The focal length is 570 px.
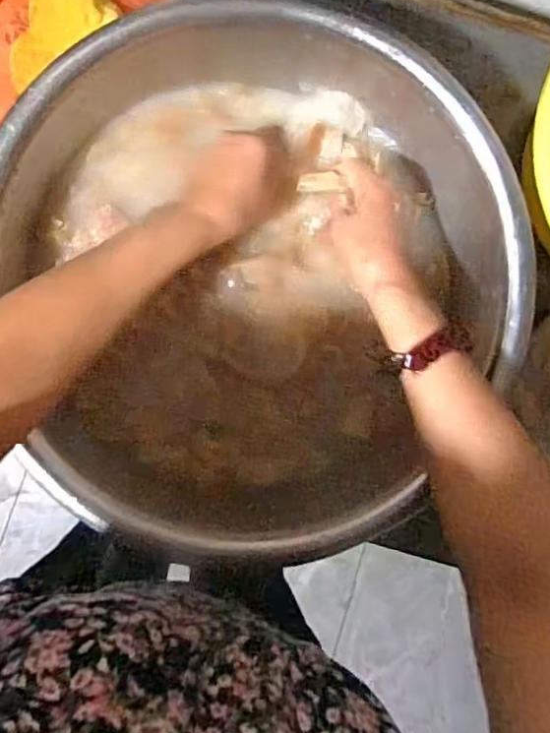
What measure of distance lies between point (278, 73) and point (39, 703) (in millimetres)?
532

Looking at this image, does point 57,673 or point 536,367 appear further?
point 536,367

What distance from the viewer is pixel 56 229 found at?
47.8cm

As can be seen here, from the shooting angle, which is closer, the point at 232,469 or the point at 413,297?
the point at 413,297

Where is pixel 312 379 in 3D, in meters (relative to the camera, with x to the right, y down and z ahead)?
(0.033, 0.007, 0.524)

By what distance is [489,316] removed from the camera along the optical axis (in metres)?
0.491

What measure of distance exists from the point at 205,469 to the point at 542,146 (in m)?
0.401

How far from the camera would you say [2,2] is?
2.466 feet

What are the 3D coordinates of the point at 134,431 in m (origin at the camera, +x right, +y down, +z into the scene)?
(-0.118, 0.049, 0.486)

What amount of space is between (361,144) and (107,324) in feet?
1.010

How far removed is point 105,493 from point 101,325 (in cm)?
16.3

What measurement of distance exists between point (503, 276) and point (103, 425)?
0.351 metres

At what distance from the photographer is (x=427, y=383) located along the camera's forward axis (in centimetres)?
41.8

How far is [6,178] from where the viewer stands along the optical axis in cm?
41.8

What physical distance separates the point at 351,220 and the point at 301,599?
51.42 inches

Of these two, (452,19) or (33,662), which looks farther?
(452,19)

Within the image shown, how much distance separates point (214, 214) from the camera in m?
0.415

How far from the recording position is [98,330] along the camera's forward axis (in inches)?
14.54

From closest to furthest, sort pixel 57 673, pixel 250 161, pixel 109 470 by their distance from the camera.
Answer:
pixel 57 673, pixel 250 161, pixel 109 470

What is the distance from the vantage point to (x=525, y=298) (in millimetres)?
465

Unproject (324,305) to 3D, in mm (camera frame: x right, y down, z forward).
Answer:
(44, -59, 519)

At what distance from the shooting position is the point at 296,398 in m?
0.525

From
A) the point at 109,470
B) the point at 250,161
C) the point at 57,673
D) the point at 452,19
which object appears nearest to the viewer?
the point at 57,673
